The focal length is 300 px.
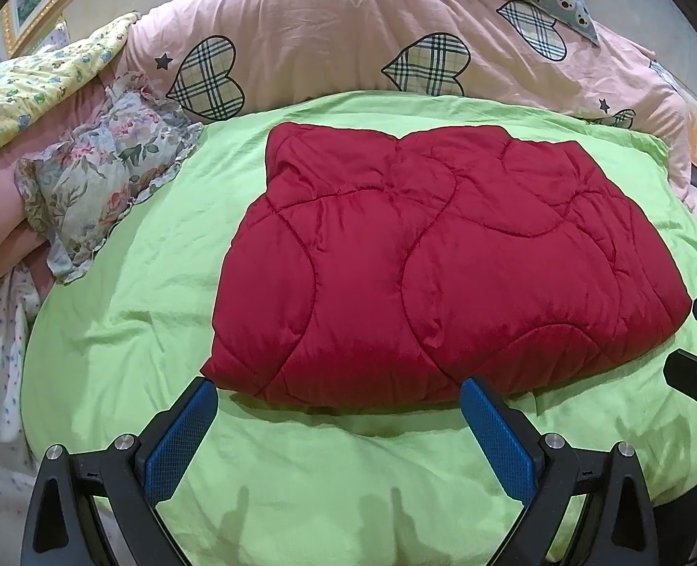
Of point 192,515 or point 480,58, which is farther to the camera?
point 480,58

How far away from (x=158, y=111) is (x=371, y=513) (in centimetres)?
80.0

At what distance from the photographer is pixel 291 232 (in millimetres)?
235

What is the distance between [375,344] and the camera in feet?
0.625

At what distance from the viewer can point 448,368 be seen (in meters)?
0.187

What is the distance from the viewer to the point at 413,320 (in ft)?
0.635

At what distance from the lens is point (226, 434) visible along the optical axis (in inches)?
8.76

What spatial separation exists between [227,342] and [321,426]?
10.2cm

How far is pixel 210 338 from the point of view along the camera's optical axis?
0.941 feet

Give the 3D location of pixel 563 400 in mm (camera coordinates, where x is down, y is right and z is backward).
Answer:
(110, 208, -214)

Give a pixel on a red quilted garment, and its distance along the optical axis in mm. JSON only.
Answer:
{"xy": [435, 263], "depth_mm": 209}

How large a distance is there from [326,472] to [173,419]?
0.165m

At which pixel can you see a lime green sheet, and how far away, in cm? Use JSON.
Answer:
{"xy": [314, 483], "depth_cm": 19.2}

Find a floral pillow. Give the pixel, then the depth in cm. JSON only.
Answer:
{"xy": [103, 176], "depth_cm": 37.6}

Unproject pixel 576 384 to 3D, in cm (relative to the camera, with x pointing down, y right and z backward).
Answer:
(9.7, 22.4, -21.5)

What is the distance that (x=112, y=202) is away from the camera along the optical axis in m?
0.413

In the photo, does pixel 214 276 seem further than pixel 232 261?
Yes

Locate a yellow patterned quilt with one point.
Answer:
(30, 94)

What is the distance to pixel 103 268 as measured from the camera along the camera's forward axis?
0.378m

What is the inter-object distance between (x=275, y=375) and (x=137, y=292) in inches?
11.09

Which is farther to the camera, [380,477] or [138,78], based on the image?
[138,78]
